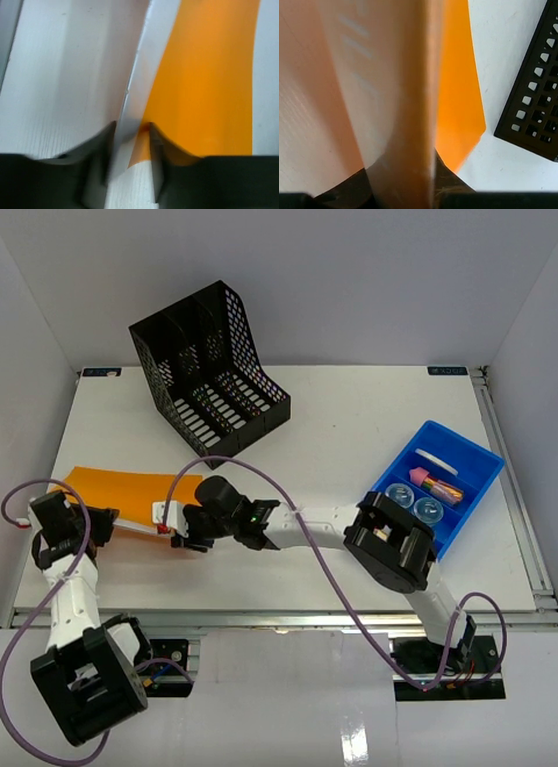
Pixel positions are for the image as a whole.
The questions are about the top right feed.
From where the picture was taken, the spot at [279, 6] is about 161 millimetres away.
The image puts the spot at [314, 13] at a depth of 175 millimetres.
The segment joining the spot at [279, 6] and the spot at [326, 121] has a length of 82 millimetres.
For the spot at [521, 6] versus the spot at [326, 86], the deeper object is the spot at [521, 6].
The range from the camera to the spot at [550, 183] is 651 millimetres.
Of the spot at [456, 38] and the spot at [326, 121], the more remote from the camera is the spot at [456, 38].
